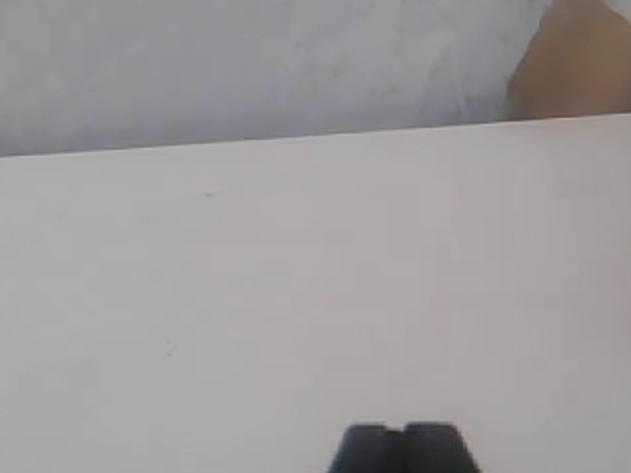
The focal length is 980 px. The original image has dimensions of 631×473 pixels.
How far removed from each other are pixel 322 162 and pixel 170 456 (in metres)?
0.315

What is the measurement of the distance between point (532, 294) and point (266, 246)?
0.171m

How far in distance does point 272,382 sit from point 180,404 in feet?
0.142

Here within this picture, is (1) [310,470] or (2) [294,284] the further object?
(2) [294,284]

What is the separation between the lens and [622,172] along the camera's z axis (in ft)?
2.025

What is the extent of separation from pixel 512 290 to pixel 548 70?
273 millimetres

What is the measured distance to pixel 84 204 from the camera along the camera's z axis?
2.284 feet

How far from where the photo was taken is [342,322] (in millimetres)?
507

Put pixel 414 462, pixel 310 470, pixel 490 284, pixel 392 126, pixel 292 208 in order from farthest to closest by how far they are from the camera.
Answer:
pixel 392 126 → pixel 292 208 → pixel 490 284 → pixel 310 470 → pixel 414 462

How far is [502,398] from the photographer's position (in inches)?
16.95

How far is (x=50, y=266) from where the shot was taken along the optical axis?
0.617 m

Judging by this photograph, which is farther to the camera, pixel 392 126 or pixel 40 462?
pixel 392 126

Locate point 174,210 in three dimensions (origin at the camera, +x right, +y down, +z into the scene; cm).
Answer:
(-9.3, -1.7, 66.4)

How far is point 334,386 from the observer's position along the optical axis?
45.9 cm

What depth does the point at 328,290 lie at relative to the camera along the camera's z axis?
53.9 centimetres

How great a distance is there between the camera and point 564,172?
63.0 centimetres

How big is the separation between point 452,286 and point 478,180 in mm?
134

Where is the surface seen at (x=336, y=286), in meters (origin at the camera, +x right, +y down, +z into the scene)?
(0.012, 0.028, 0.542)

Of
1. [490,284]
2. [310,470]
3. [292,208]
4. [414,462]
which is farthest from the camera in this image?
[292,208]

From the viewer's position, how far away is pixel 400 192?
0.638m

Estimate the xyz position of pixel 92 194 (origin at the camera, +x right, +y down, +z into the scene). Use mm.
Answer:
(-157, -30, 709)

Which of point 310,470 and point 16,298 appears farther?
point 16,298

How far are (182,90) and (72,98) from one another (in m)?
0.086
